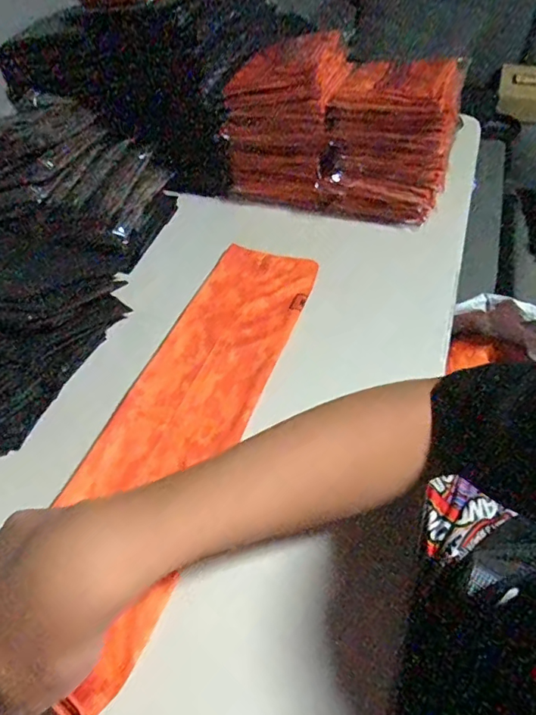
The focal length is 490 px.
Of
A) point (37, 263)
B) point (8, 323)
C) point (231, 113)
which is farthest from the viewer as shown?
point (231, 113)

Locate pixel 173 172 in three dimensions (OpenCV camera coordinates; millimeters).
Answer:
(-127, -249, 657)

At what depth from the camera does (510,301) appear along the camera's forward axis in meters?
0.900

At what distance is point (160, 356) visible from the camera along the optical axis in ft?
1.613

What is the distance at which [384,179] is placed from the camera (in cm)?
59.0

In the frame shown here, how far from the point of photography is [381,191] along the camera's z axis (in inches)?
23.67

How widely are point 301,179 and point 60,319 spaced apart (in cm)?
34.6

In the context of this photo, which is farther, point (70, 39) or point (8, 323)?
point (70, 39)

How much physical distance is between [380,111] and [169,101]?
0.257 metres

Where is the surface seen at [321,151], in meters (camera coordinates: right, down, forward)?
(0.065, -0.251, 0.596)

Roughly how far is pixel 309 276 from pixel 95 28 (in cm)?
37.8

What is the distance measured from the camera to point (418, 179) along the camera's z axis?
1.911ft

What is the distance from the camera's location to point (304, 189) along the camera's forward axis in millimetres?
638

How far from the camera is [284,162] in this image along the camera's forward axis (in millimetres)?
626

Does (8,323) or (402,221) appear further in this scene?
(402,221)

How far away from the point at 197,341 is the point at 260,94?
31.5 centimetres

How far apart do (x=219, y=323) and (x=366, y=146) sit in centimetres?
27.2

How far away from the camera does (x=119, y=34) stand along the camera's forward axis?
56.3 cm

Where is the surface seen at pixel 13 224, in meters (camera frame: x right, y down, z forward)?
(-0.284, -0.148, 0.546)

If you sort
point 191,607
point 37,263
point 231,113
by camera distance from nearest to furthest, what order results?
point 191,607 → point 37,263 → point 231,113

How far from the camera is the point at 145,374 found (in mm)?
473

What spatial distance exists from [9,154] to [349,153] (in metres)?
0.395

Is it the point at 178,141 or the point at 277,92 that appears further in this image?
the point at 178,141
